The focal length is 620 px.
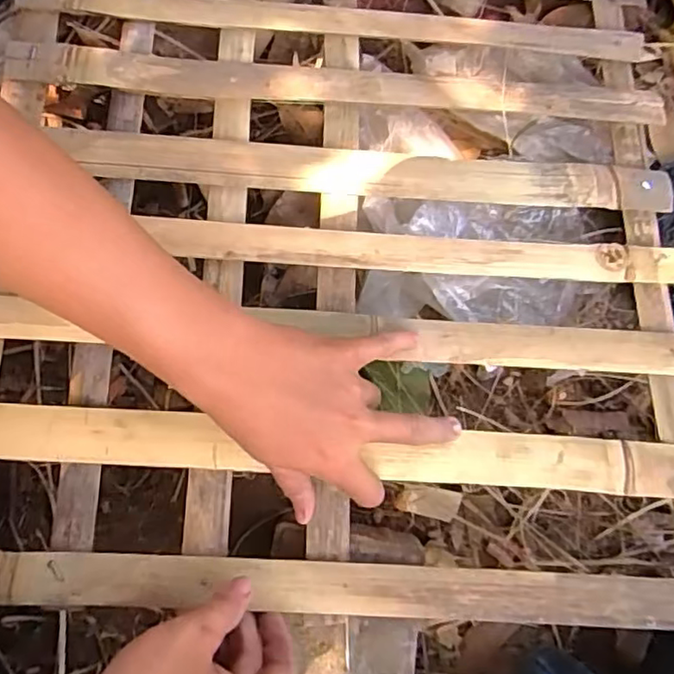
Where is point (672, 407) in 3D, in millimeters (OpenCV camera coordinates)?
(237, 48, 469)

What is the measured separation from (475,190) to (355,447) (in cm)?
22.1

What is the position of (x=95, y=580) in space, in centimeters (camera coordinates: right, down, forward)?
(-14.7, 14.6, 38.5)

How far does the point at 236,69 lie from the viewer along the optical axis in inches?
18.51

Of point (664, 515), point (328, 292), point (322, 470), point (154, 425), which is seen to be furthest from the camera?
point (664, 515)

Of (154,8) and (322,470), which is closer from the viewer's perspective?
(322,470)

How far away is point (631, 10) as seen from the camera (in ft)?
1.859

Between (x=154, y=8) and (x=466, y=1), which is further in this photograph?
(x=466, y=1)

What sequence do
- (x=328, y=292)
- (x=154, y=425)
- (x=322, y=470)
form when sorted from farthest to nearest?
(x=328, y=292), (x=154, y=425), (x=322, y=470)

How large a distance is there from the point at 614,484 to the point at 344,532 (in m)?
0.180

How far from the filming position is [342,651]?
412 mm

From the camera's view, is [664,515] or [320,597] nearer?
[320,597]

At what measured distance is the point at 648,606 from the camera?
41.3 cm

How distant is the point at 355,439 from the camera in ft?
1.219

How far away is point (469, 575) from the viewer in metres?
0.409

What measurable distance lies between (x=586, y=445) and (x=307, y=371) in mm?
206

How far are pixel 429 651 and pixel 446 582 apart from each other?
0.095 m

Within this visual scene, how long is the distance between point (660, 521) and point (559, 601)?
144 millimetres

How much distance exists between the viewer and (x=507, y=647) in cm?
46.9

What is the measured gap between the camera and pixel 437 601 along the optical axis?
400mm

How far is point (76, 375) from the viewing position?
0.415 meters

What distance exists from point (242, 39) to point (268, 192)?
0.415ft

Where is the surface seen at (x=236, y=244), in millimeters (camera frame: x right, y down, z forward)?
(-73, -67, 436)
